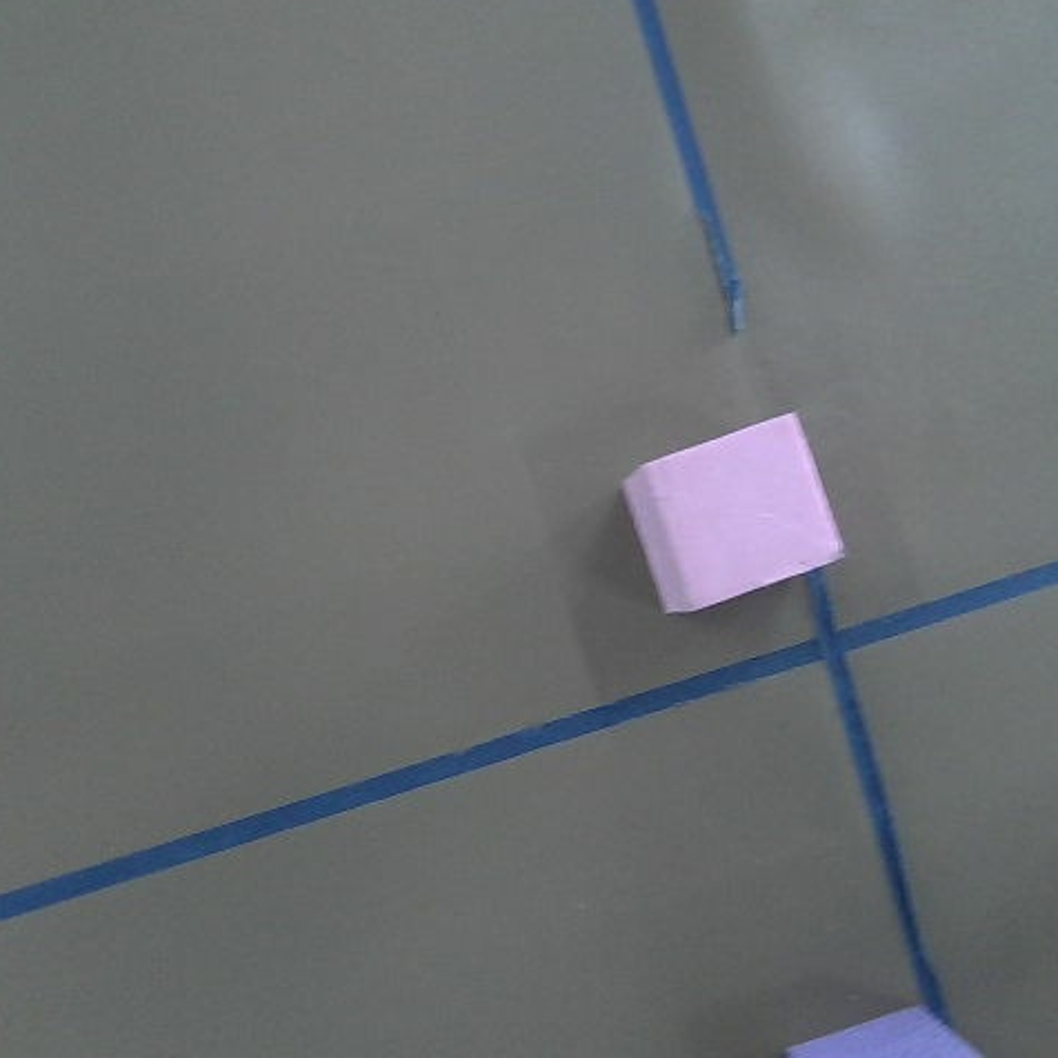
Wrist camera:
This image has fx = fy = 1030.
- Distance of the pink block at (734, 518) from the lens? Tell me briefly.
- Close to 383 millimetres.
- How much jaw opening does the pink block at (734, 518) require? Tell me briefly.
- Approximately 75 millimetres.
